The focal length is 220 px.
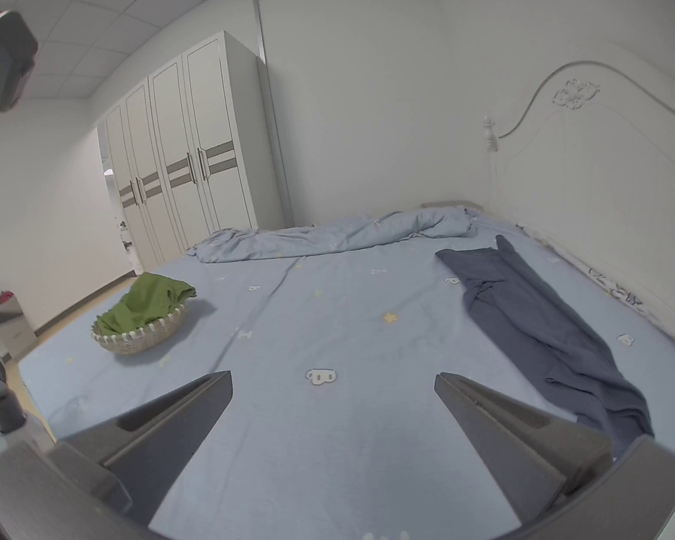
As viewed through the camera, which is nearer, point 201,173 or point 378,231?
point 378,231

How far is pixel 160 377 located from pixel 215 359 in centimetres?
12.5

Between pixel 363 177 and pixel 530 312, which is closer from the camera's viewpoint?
pixel 530 312

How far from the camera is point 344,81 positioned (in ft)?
4.748

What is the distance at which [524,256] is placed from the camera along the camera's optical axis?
2.072 ft

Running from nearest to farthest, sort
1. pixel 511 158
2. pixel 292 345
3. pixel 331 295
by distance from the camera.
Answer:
pixel 292 345 → pixel 331 295 → pixel 511 158

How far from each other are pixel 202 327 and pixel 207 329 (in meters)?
0.026

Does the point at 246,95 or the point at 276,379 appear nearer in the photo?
the point at 276,379

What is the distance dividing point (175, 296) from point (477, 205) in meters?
1.895

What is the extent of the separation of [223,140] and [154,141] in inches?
28.98

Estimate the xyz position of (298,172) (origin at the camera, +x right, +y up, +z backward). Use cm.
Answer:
(-33.1, 84.2, -181.2)

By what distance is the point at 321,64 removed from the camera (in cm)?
140.0

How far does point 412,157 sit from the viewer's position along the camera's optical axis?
1.632 m

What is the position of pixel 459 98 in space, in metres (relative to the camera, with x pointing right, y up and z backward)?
(0.978, 1.350, -1.367)

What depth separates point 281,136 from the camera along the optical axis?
1697 millimetres

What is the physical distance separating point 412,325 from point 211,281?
0.739 metres

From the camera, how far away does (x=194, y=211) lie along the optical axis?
1.554 metres

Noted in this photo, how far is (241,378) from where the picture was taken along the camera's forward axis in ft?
1.147

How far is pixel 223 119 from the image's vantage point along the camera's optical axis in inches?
48.54

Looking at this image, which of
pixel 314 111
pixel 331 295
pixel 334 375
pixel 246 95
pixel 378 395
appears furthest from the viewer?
pixel 314 111

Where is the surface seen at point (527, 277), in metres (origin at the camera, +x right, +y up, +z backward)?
(0.507, -0.022, -0.490)

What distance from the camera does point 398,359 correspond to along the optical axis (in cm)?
35.7

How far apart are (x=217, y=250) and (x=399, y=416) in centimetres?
111.7
